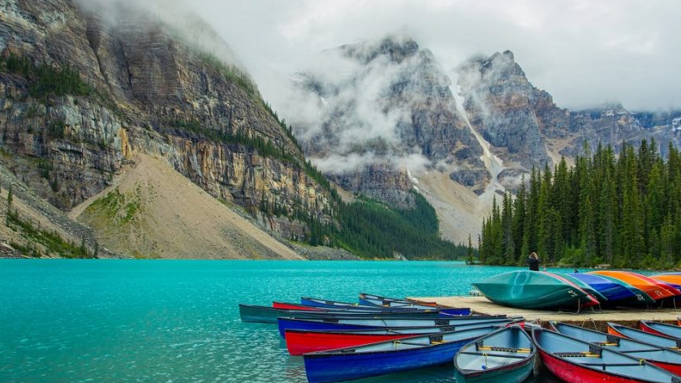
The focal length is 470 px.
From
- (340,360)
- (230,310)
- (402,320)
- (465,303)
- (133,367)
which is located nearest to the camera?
(340,360)

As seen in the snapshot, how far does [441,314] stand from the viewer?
88.3 feet

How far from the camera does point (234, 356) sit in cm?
2207

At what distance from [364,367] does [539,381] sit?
6647 millimetres

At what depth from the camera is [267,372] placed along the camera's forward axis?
63.6 ft

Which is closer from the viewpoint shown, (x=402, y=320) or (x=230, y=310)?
(x=402, y=320)

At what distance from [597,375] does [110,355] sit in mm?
20207

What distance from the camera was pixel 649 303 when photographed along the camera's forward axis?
2662 cm

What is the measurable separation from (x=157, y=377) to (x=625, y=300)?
2509cm

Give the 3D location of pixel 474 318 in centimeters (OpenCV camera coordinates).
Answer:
(684, 648, 2364)

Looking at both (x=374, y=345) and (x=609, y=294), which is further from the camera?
(x=609, y=294)

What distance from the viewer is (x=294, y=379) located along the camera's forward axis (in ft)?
59.8

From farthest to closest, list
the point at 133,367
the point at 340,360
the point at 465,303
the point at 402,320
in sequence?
1. the point at 465,303
2. the point at 402,320
3. the point at 133,367
4. the point at 340,360

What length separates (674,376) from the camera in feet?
41.0

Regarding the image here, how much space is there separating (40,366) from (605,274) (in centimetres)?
2945

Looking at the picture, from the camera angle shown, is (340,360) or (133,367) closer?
(340,360)

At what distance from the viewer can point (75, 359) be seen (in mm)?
21475

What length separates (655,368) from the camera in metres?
14.0

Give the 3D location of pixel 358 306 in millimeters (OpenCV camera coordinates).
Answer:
(1190, 7474, 30592)

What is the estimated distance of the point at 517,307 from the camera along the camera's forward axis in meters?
29.1

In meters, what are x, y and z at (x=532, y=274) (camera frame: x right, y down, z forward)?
(11.39, 4.95, 27.41)

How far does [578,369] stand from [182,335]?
2063cm

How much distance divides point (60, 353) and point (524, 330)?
2144 cm
